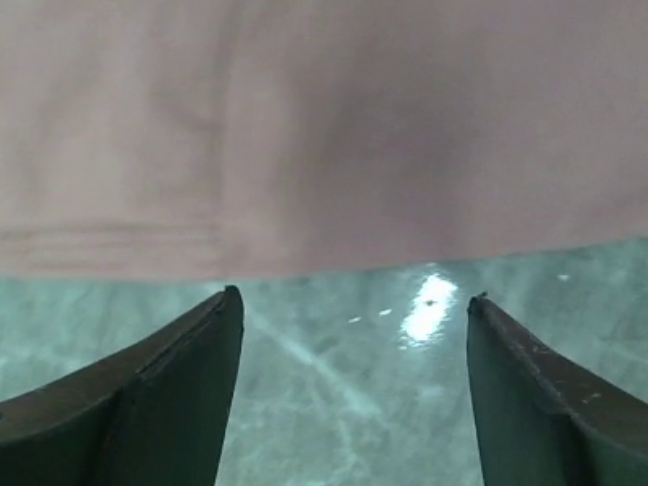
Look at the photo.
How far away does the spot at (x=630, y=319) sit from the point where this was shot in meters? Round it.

The spot at (x=630, y=319) lies at roughly 0.21 metres from the camera.

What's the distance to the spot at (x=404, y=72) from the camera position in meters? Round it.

The camera's distance to the spot at (x=404, y=72) comes out to 0.19 metres.

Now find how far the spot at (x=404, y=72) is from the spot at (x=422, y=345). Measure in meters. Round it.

The direct distance between the spot at (x=422, y=345) and the spot at (x=404, y=72) works out to 0.09 metres.

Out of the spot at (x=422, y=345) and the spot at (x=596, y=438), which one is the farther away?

In this photo, of the spot at (x=422, y=345) and the spot at (x=596, y=438), the more distant one is the spot at (x=422, y=345).

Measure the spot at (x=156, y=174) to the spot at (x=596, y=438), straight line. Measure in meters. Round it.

Measured point to point, the spot at (x=156, y=174) and the spot at (x=596, y=438) are 0.17 metres apart.

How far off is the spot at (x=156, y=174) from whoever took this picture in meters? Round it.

The spot at (x=156, y=174) sits 0.21 metres from the camera.

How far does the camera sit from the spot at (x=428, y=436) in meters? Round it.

The z-distance from the camera to the spot at (x=428, y=436) is 0.23 metres.

